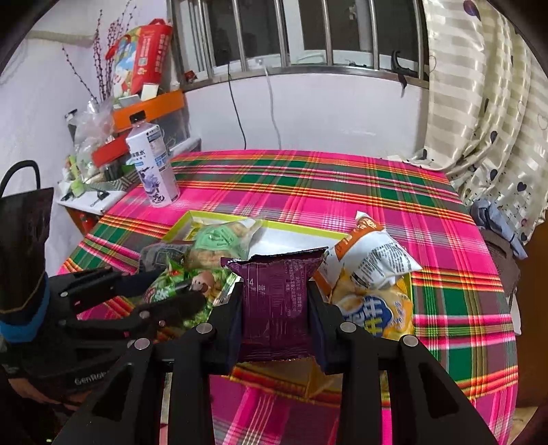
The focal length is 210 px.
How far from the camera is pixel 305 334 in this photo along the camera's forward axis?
9.6cm

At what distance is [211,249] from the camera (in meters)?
0.197

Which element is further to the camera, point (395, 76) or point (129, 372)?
point (395, 76)

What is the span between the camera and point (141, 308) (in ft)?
0.361

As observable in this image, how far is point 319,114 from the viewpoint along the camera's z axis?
57.5 centimetres

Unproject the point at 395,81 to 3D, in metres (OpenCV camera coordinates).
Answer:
(0.352, -0.435, 0.413)

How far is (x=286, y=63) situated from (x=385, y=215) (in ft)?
1.902

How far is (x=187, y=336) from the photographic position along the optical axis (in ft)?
0.228

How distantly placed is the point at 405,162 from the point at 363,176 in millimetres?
159

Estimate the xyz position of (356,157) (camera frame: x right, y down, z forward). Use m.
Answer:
(0.194, -0.178, 0.446)

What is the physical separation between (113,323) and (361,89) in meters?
0.703

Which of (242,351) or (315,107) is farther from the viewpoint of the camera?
(315,107)

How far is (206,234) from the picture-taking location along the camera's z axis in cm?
20.4

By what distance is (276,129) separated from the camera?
2.152ft

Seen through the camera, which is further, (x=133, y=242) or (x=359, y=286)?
(x=133, y=242)

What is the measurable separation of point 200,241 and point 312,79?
23.19 inches

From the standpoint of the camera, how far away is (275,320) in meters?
0.097

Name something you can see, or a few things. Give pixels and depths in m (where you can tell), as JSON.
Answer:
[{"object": "purple snack packet", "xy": [275, 301], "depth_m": 0.100}, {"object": "yellow bag", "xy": [373, 308], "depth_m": 0.116}, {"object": "cluttered shelf", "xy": [113, 136]}]
